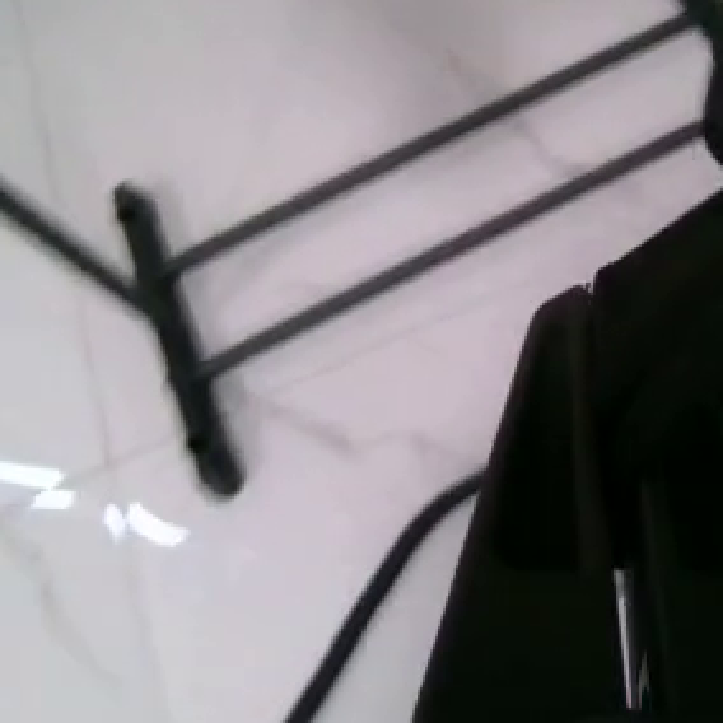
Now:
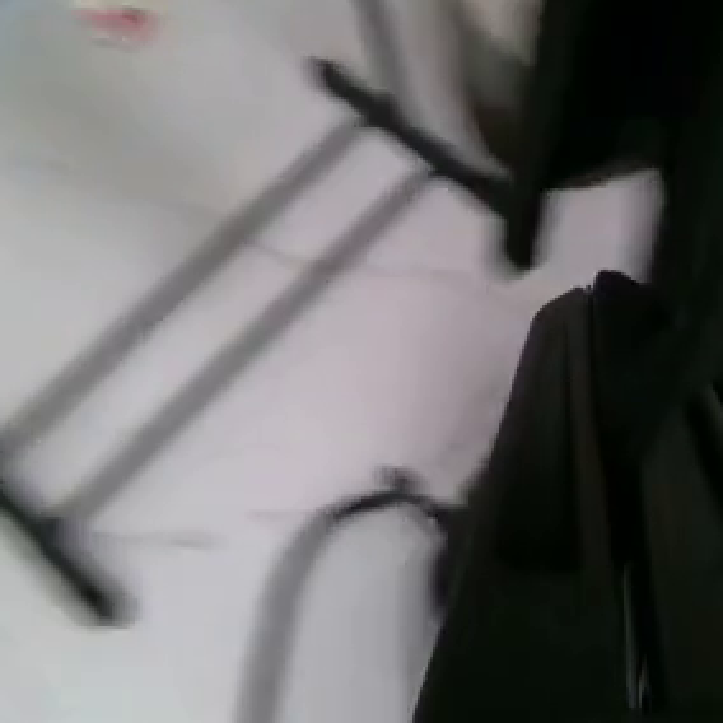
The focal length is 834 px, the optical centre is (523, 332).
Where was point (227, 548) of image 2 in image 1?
[368, 464]
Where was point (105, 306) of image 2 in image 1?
[336, 146]
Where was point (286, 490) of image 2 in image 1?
[455, 423]
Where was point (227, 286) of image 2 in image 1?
[472, 166]
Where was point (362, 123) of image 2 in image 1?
[684, 20]
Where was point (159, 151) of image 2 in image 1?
out of view
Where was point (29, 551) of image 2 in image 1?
[164, 379]
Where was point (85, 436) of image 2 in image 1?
[266, 280]
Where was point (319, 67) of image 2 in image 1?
out of view
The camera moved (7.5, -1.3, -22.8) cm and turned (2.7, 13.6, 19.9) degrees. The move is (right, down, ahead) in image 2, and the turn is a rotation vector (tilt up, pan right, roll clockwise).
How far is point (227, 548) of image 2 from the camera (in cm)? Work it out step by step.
Same point in image 1: (368, 464)
Lens distortion: small
Corrected for the turn = (368, 464) rotated by (-2.7, -13.6, -19.9) degrees = (219, 599)
Disparity in y = 599 − 548 = 51 px
Pixels from centre = 599 − 332 = 267 px
Depth = (focal length × move down − pixels from centre × move ahead) ÷ disparity = (834 × (-1.3) − 267 × (-22.8)) ÷ 51 = (-1084.2 − (-6087.6)) ÷ 51 = 5003.4 ÷ 51 = 98.1 cm
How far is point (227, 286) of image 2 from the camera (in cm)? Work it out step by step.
Same point in image 1: (472, 166)
Lens distortion: small
Corrected for the turn = (472, 166) rotated by (-2.7, -13.6, -19.9) degrees = (221, 262)
Disparity in y = 262 − 286 = -24 px
Pixels from centre = 262 − 332 = -70 px
Depth = (focal length × move down − pixels from centre × move ahead) ÷ disparity = (834 × (-1.3) − (-70) × (-22.8)) ÷ (-24) = (-1084.2 − 1596) ÷ (-24) = -2680.2 ÷ (-24) = 111.7 cm
